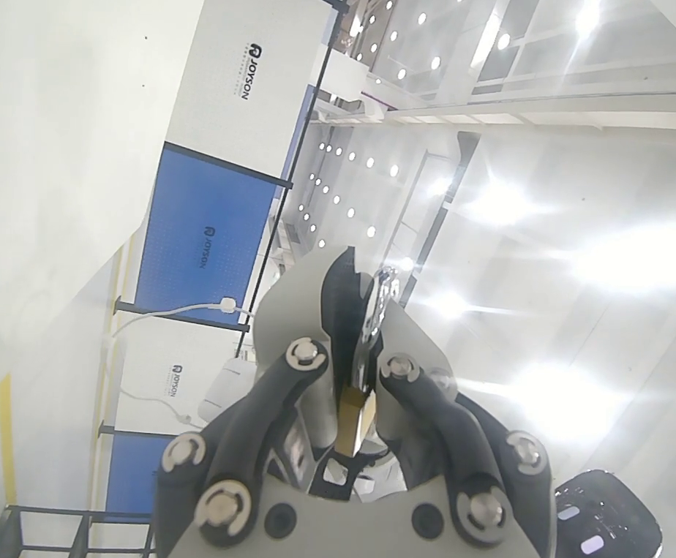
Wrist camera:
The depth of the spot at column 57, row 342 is 2.26 metres.
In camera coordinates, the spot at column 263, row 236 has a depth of 3.32 metres.
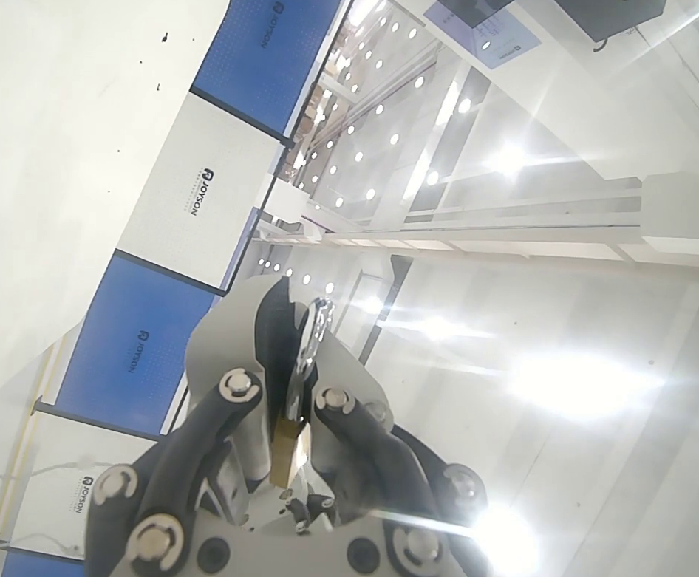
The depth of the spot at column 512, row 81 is 3.18 metres.
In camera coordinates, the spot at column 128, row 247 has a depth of 2.68 metres.
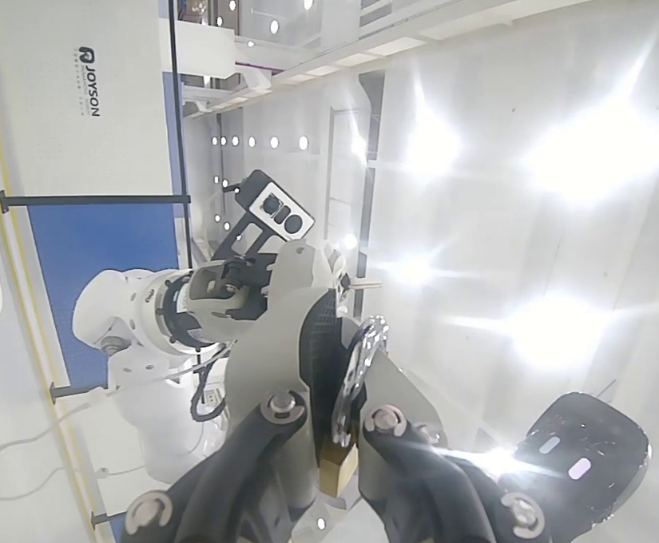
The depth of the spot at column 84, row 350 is 3.07 metres.
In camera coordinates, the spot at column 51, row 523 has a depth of 2.46 metres.
